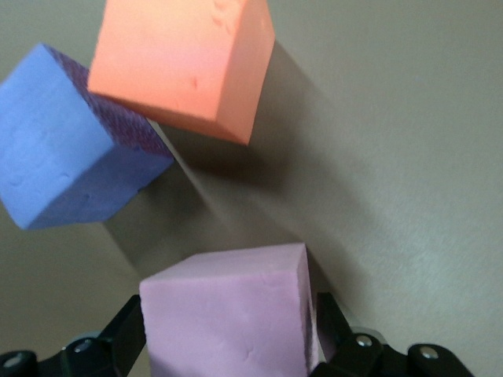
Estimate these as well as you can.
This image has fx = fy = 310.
gripper to the low block at (79, 153) move?? left right up down fwd back
Answer: 6.2 centimetres to the left, 7.9 centimetres up, 2.8 centimetres back.
gripper to the orange block at (184, 62) move?? left right up down fwd back
Answer: 1.6 centimetres to the left, 11.3 centimetres up, 3.7 centimetres back.
